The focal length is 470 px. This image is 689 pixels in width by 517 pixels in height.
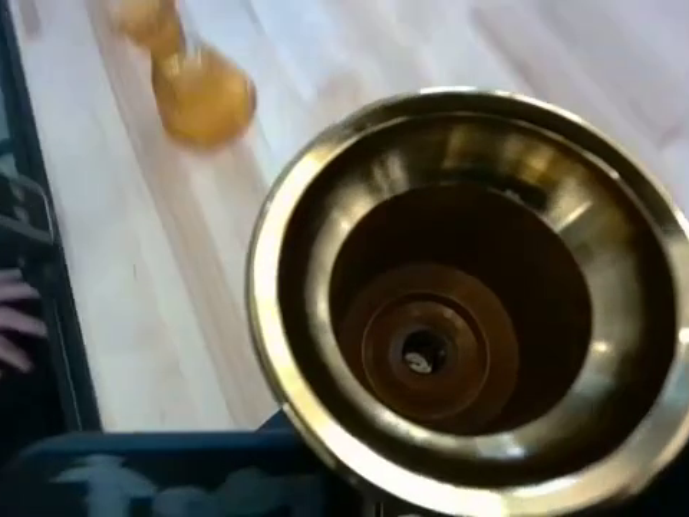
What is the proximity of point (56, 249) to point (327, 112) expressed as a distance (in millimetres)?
204

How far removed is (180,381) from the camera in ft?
0.897

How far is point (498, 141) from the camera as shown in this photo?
8.4cm

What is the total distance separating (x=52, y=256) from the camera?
1.041ft

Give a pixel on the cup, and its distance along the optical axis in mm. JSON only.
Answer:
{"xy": [480, 300], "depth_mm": 103}

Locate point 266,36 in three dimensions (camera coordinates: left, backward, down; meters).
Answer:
(0.058, -0.350, -0.166)

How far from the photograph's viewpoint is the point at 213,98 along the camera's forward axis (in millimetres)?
306

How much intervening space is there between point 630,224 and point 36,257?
344 millimetres

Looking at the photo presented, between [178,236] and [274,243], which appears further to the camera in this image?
[178,236]

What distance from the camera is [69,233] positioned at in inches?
12.72

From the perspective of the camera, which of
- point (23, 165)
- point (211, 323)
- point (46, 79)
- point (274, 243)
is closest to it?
point (274, 243)

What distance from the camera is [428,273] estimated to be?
0.342 ft

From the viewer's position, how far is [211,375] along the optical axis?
10.68 inches

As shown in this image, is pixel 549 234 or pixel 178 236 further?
pixel 178 236

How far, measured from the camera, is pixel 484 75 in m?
0.303

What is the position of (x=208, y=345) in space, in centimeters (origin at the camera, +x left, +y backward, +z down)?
(7.9, -27.7, 5.1)

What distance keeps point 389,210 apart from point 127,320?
9.93 inches

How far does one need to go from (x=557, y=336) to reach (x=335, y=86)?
0.274 meters
